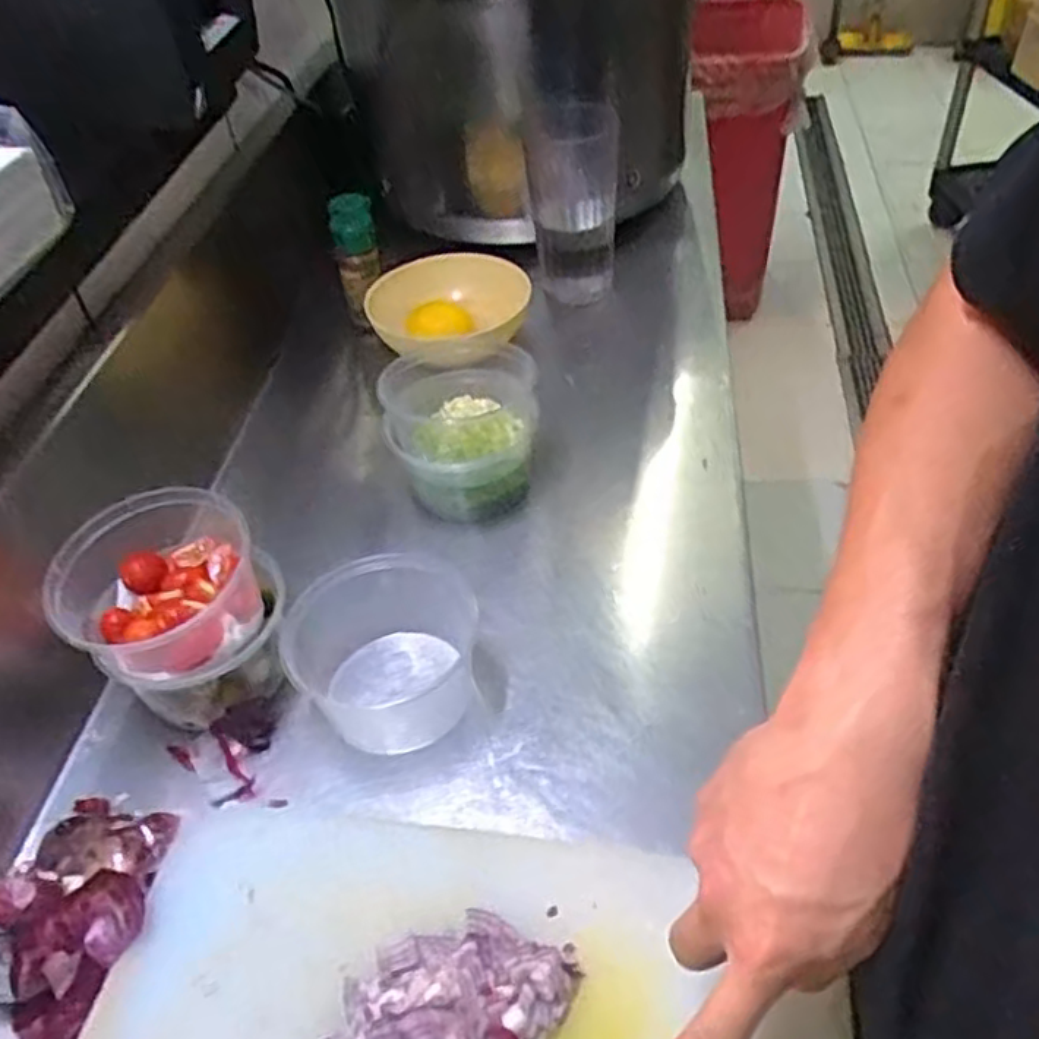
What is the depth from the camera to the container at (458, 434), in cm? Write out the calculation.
Edge pixels: (496, 345), (496, 518)
Physical size across the view ~ 13.1 cm
Size in the image = 518 - 345 = 173 px
Focal length ~ 890 px
Distance from the camera = focal length * physical size / size in the image = 890 * 13.1 / 173 = 67.4 cm
